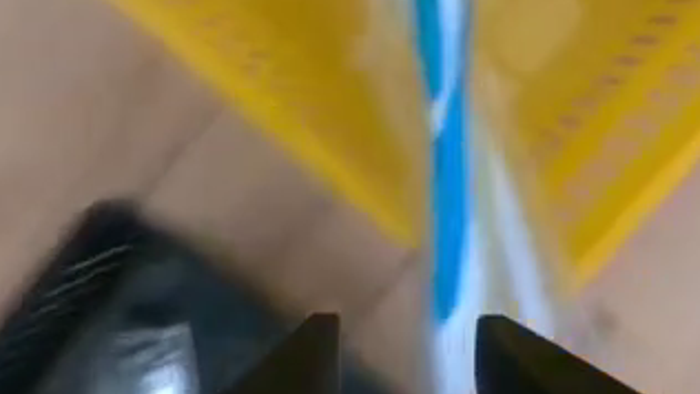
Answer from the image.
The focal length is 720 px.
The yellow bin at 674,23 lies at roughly 17.5 centimetres from the camera.
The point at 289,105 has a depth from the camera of 15.3 centimetres.
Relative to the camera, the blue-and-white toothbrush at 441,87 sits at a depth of 14.3 centimetres.
